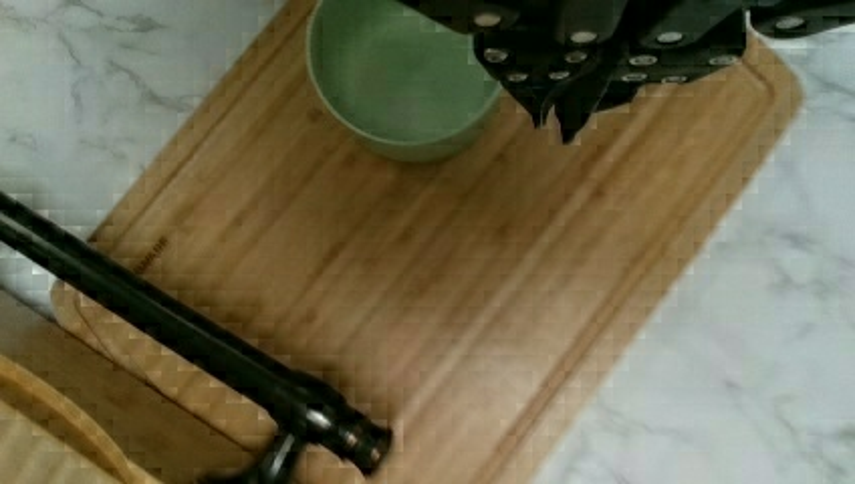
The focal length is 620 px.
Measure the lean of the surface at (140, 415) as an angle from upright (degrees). 1 deg
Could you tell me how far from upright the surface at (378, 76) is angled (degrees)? 84 deg
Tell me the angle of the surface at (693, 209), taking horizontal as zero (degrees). 9 deg
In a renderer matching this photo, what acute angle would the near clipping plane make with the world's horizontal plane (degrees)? 12 deg
